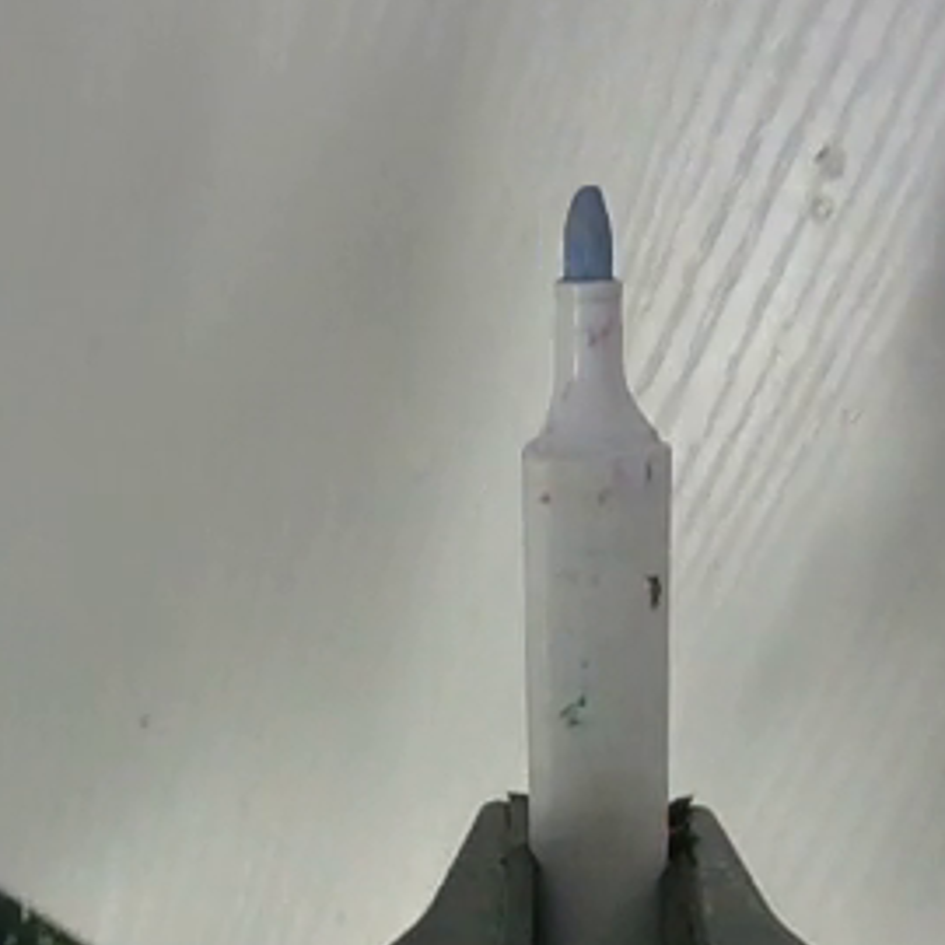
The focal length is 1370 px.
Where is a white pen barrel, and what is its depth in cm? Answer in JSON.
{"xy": [600, 467], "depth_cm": 11.3}
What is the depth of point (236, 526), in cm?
21.6
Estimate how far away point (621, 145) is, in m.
0.170
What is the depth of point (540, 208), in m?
0.177
